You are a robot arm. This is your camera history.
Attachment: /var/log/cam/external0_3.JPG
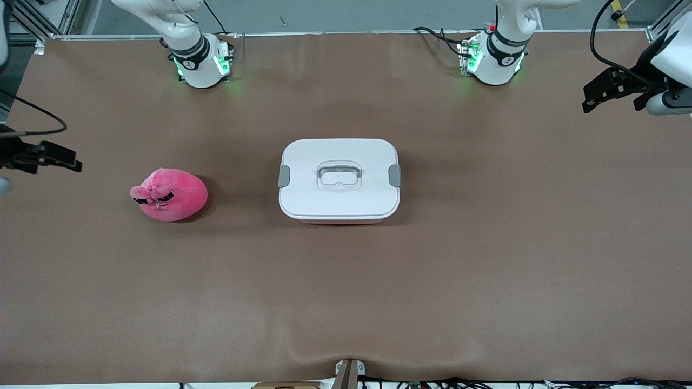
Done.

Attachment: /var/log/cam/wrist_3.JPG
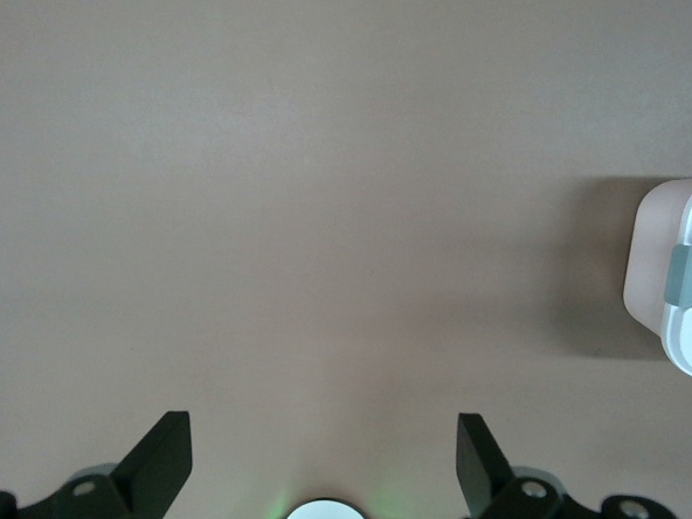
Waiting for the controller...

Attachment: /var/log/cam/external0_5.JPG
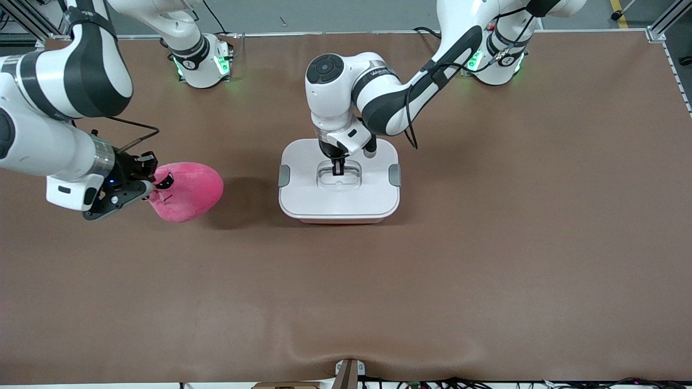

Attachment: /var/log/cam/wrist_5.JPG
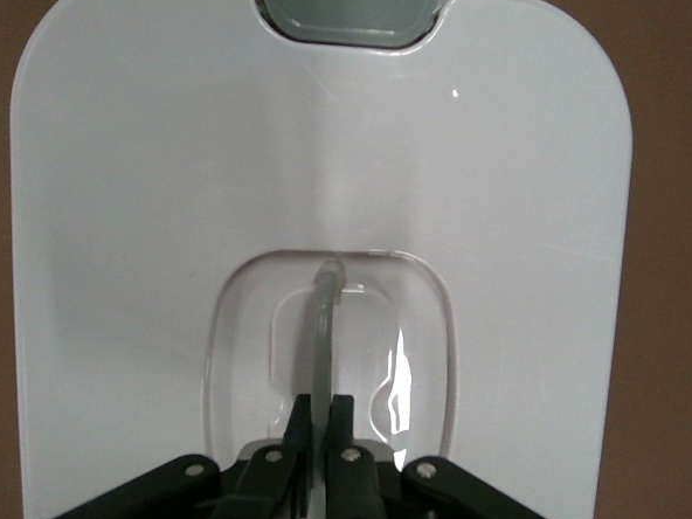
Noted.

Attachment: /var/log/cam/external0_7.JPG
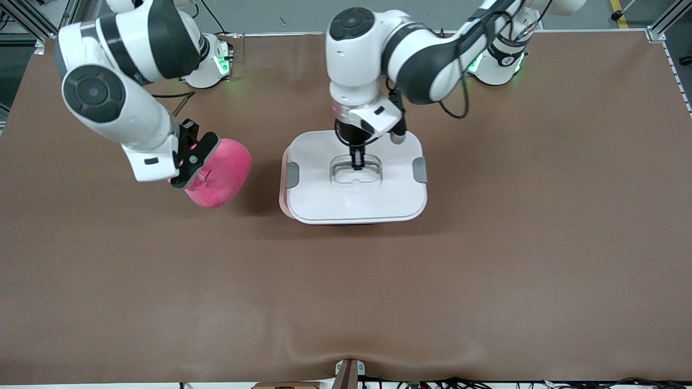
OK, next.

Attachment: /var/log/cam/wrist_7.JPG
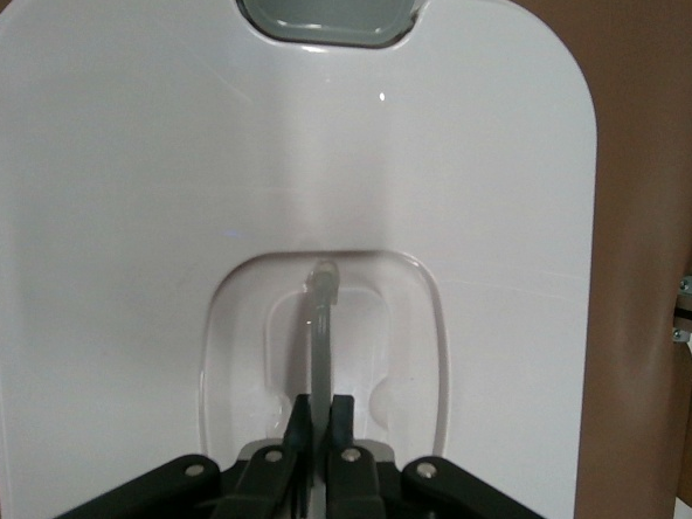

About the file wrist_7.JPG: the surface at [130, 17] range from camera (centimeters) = 15.1
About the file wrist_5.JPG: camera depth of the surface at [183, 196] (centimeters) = 16.2
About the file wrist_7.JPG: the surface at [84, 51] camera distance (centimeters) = 15.1
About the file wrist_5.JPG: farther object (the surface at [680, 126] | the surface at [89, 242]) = surface at [680, 126]
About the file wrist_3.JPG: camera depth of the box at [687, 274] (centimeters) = 45.9
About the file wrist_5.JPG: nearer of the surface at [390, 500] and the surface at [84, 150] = surface at [390, 500]
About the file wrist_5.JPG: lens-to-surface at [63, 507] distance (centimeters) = 17.0
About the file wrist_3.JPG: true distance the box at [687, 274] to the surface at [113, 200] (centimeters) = 70.5
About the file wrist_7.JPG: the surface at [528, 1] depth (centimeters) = 45.6
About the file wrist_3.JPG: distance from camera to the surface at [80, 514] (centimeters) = 9.5
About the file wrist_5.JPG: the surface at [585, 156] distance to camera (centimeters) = 17.2
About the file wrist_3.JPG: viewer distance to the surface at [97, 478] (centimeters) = 10.9
